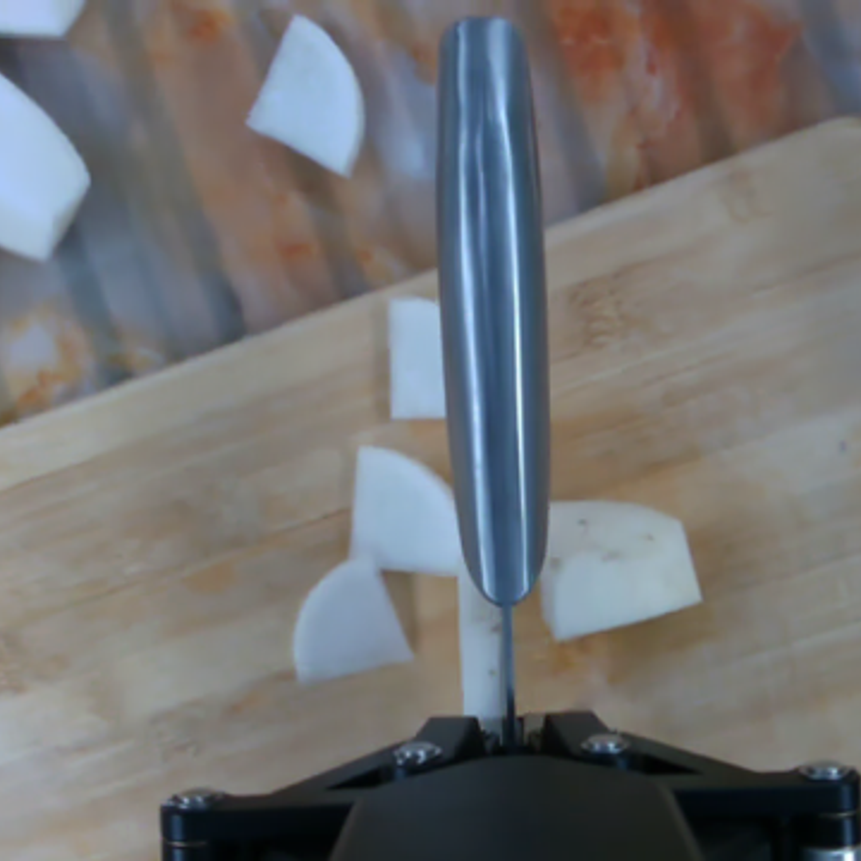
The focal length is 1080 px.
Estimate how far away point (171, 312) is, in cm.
34.1
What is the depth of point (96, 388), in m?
0.345
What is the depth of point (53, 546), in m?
0.332
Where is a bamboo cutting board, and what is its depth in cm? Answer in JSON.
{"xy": [94, 551], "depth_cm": 33.2}
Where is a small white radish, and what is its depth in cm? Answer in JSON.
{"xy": [307, 111], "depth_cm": 32.9}
